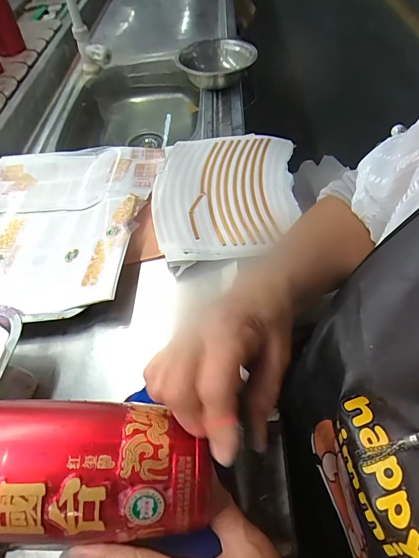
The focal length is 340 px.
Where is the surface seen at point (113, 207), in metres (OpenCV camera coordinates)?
(-0.139, -0.104, 0.498)

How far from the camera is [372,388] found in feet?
0.69

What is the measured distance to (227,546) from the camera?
218mm

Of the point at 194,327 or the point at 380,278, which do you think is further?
the point at 380,278

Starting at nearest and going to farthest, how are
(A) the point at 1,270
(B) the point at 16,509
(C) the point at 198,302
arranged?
(B) the point at 16,509
(C) the point at 198,302
(A) the point at 1,270

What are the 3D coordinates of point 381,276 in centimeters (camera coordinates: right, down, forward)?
(12.2, -0.2, 24.2)

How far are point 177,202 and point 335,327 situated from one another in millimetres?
309

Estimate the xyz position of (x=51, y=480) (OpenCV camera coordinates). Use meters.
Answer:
(-0.092, 0.117, 0.199)

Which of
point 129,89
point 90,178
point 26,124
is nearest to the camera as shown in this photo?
point 90,178

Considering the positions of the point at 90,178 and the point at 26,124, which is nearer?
the point at 90,178

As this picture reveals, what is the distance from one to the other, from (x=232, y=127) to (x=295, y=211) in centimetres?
25.4

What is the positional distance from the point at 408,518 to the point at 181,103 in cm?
88.7

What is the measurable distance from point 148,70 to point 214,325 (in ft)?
3.07

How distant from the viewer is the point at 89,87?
0.87 meters

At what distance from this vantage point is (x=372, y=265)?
0.26 metres

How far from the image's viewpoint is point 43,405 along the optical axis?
0.802 feet

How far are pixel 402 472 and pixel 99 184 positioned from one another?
20.92 inches

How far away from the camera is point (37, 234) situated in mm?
504

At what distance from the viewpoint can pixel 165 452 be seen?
215mm

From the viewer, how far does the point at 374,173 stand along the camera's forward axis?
0.963 feet

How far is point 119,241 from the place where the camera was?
0.45m

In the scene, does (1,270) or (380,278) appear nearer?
(380,278)

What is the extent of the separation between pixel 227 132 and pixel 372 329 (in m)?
0.50
